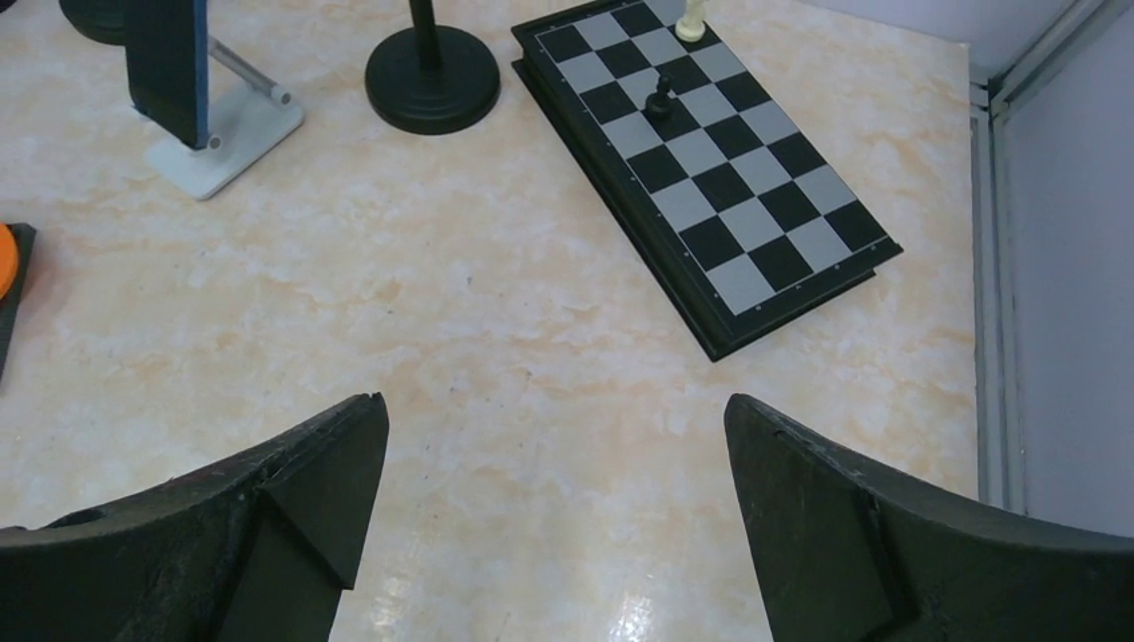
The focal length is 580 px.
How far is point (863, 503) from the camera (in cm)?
8.0
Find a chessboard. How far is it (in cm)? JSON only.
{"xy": [757, 237], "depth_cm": 41.0}
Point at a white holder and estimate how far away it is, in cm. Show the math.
Location: (257, 113)
Opposite edges: (179, 186), (260, 73)
Span in the image = √((260 - 179)² + (186 - 73)²) = 139 px
Physical span ≈ 10.5 cm
Depth = focal length × physical span / span in the image = 580 × 10.5 / 139 = 43.8 cm
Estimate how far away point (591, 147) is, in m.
0.44
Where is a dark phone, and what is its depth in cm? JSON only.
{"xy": [151, 59], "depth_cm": 37.5}
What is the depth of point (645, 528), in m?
0.36
